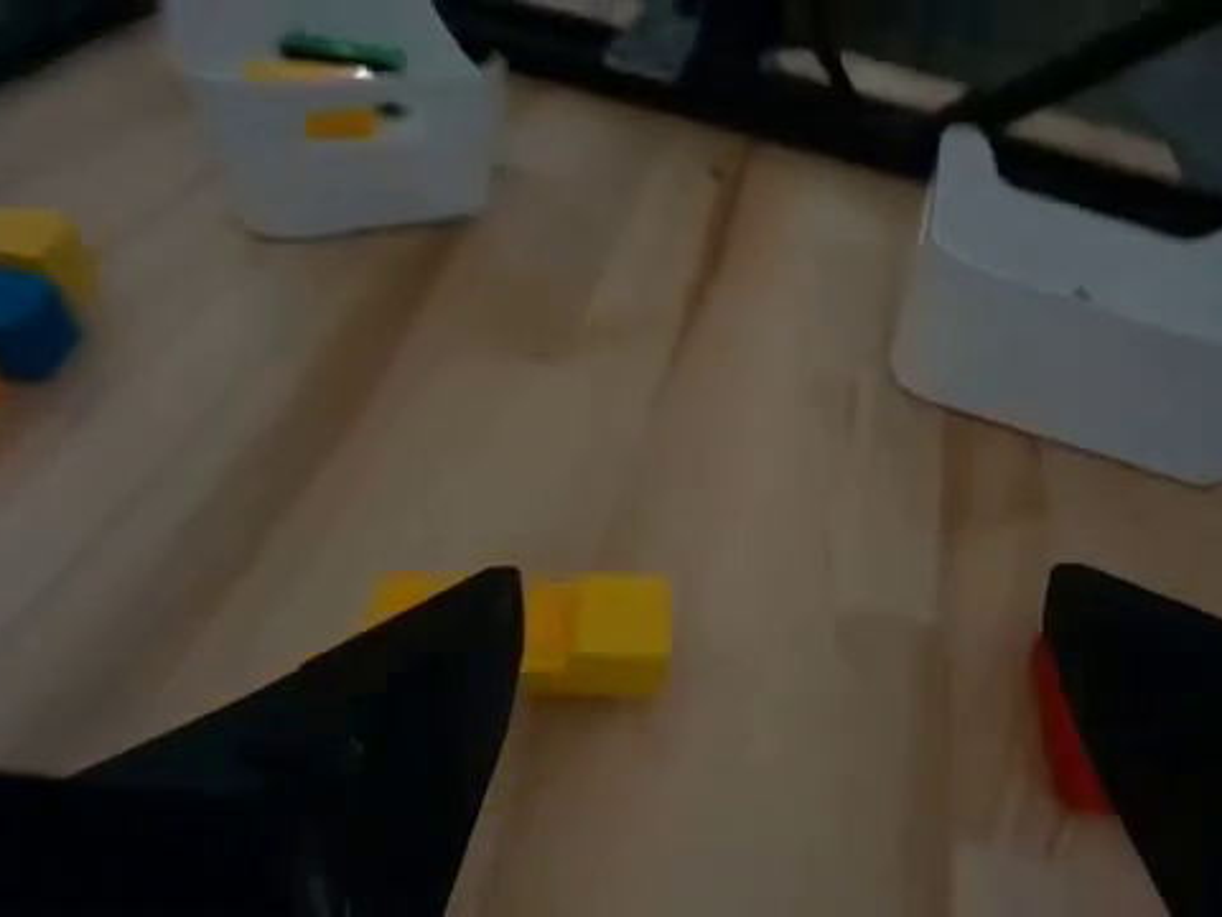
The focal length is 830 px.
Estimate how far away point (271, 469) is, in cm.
30.9
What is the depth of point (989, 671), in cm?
30.9
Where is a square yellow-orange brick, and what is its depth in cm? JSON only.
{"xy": [19, 238], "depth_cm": 32.2}
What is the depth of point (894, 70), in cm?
65.6
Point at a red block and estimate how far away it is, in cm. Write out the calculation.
Location: (1065, 765)
Endpoints: (1031, 668), (1087, 811)
Span in the image = √((1087 - 1031)² + (811 - 668)²) = 154 px
True span ≈ 5.4 cm
Depth = focal length × true span / span in the image = 830 × 5.4 / 154 = 29.1 cm
